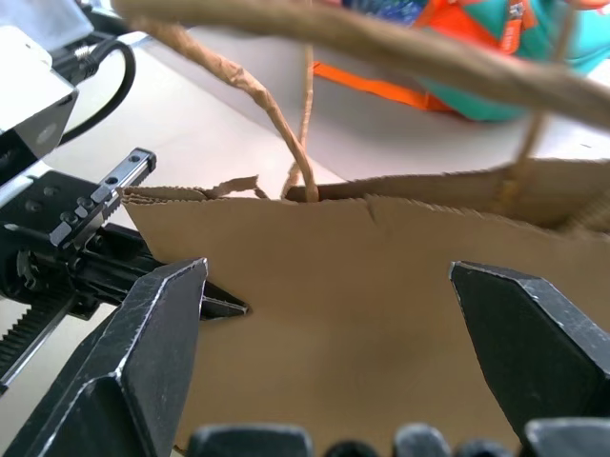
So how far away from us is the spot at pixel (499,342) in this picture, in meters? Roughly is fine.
0.08 m
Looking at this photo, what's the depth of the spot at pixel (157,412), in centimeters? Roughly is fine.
7 cm
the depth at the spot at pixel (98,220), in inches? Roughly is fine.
6 in
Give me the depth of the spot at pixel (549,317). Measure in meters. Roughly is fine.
0.07 m
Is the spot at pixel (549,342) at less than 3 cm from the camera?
no
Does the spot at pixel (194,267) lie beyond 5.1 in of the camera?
no
